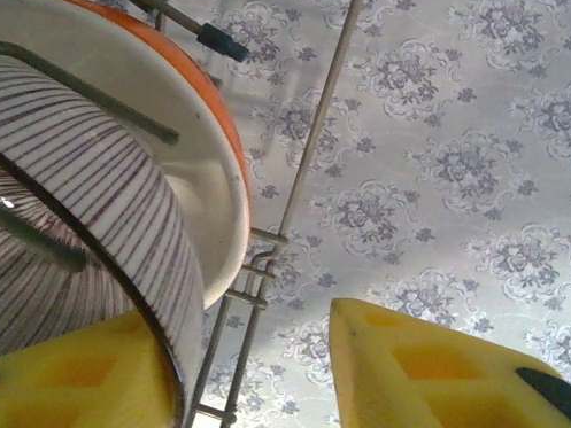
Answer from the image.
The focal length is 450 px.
Which way does the brown-striped white bowl seen at 113,204 need to move relative to the camera to reach the orange-rimmed bowl seen at 92,40, farther or closer? farther
Are the gripper's fingertips right or left of the orange-rimmed bowl seen at 92,40 from this viewpoint? right
Toward the brown-striped white bowl seen at 113,204, does the orange-rimmed bowl seen at 92,40 need to move up or down in the image? down
